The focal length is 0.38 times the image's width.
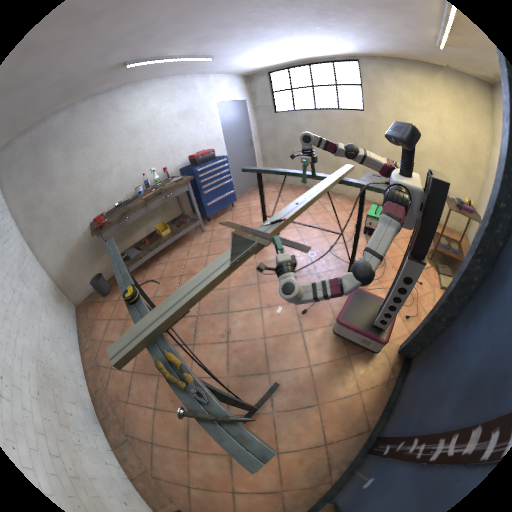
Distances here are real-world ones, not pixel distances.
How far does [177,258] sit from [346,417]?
2.545 meters

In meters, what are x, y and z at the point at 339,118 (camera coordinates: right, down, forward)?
(1.406, -2.315, 2.447)

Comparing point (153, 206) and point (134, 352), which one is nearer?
point (134, 352)

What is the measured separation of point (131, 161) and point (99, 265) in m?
1.593

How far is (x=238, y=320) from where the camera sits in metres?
1.615

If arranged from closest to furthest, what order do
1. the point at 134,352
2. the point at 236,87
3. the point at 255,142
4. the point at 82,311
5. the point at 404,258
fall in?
the point at 134,352
the point at 404,258
the point at 82,311
the point at 236,87
the point at 255,142

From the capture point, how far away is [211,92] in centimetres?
248.6

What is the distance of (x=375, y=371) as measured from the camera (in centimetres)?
103.5

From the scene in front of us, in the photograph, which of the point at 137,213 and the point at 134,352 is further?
the point at 137,213

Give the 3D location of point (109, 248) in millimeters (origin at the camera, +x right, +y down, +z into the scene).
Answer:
(-982, -50, 1030)

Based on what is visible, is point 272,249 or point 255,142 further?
point 255,142

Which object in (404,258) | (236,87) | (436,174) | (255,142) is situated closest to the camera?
(436,174)

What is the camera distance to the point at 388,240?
506 mm

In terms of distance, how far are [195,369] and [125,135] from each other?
2.950 metres

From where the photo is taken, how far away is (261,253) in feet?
7.491

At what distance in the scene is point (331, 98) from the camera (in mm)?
2328

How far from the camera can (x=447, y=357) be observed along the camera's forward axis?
52.7 cm

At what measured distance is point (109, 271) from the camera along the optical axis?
2365 millimetres

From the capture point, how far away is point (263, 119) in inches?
132.68

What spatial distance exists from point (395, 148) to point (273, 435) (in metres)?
3.751

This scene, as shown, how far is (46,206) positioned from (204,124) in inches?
109.81

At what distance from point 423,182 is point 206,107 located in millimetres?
3842

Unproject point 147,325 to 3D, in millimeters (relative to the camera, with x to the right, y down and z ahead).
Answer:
(-331, 212, 496)
